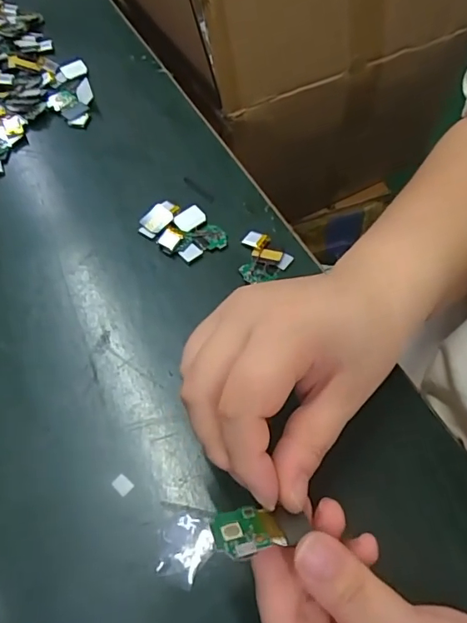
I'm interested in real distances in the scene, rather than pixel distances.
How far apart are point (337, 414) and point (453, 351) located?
0.434 ft

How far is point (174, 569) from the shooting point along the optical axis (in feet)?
0.822

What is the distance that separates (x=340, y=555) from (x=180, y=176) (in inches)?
12.23

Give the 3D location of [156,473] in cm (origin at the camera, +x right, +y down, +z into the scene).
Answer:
(-4.3, 9.0, 27.6)

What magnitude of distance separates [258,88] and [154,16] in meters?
0.140

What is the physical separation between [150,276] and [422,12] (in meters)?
0.463

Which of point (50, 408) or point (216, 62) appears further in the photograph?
point (216, 62)

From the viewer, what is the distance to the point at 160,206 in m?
0.375

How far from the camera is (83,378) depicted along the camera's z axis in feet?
1.012

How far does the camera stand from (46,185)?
39.3cm

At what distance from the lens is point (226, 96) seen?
0.478 m

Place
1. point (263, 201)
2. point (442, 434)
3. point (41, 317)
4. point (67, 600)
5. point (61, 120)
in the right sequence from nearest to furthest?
1. point (67, 600)
2. point (442, 434)
3. point (41, 317)
4. point (263, 201)
5. point (61, 120)

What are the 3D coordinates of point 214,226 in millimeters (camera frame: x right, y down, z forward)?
(-14, -64, 370)

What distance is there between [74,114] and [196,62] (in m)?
0.129

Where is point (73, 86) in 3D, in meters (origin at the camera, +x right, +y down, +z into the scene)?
(-0.147, -0.207, 0.455)

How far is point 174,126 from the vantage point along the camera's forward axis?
17.34 inches

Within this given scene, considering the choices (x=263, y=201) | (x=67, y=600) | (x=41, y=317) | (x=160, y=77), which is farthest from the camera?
(x=160, y=77)

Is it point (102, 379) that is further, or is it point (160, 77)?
point (160, 77)

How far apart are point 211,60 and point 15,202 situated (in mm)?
209

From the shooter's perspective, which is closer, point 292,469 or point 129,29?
point 292,469

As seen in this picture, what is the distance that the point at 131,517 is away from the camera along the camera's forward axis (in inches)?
10.39

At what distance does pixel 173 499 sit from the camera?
267mm

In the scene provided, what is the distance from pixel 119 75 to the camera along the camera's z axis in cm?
48.1
